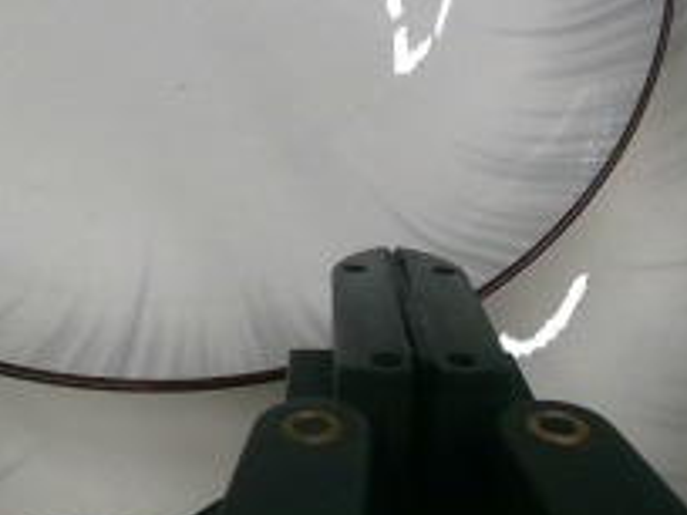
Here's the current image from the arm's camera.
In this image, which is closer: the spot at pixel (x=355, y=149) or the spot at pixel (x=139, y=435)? The spot at pixel (x=139, y=435).
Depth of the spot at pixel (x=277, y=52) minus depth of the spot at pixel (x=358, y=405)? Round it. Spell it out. Ten centimetres.
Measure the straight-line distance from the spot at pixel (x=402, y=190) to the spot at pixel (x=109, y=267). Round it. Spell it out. Seven centimetres.
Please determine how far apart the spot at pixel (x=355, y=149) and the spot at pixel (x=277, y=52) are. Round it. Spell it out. Three centimetres.
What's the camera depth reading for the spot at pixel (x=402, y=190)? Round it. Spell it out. Sixteen centimetres.
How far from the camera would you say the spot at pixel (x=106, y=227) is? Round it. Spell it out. Sixteen centimetres.
